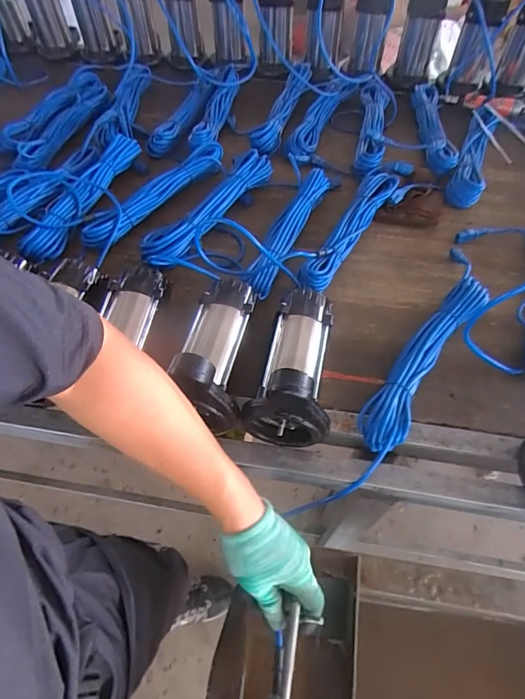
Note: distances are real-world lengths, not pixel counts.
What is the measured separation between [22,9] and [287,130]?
791 millimetres

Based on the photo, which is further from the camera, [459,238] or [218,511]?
[459,238]

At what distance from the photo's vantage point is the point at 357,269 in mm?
814

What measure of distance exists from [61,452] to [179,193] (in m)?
0.93

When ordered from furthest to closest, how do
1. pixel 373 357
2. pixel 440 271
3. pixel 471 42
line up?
pixel 471 42
pixel 440 271
pixel 373 357

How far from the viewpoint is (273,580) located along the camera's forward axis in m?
0.44

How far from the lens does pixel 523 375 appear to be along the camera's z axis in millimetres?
688

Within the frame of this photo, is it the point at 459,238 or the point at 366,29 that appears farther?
the point at 366,29

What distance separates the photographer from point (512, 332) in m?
0.75

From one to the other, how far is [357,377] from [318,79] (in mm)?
864

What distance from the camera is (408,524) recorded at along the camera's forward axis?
1327 mm

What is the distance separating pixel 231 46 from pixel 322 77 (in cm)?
25.6

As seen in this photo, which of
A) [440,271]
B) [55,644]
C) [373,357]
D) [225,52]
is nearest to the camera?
[55,644]

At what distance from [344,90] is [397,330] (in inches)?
28.53

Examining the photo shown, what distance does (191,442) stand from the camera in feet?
1.41

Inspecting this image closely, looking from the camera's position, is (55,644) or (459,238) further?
(459,238)

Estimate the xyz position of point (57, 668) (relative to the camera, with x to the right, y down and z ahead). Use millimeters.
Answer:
(-148, 231, 317)

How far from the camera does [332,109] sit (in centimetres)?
107.0

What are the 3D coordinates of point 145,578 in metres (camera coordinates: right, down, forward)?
(-0.166, 0.326, 0.618)

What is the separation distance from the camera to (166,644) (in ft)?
3.80

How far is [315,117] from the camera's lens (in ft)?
3.34

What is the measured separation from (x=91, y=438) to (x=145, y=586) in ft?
0.73

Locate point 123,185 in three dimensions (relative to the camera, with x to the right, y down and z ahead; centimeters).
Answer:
(-29.6, -35.0, 90.4)
